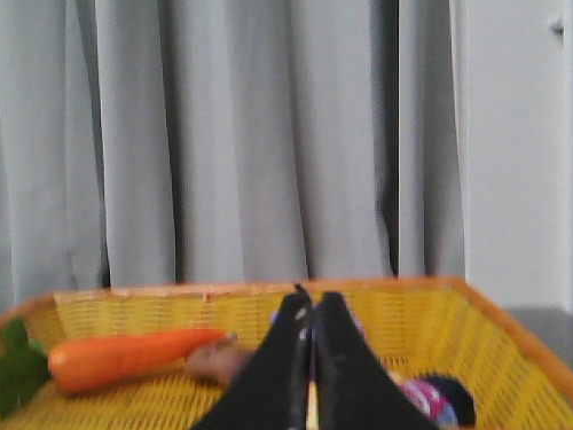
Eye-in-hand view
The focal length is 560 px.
Input: Check: the surface at (54,284) nearer than 2 m to camera? Return a boolean.
Output: True
Input: Check: the surface at (330,69) nearer than 0.3 m to camera? Return a boolean.
Output: False
Input: From the camera, how far is the surface at (507,241)? Answer in metres.
Output: Close to 0.667 m.
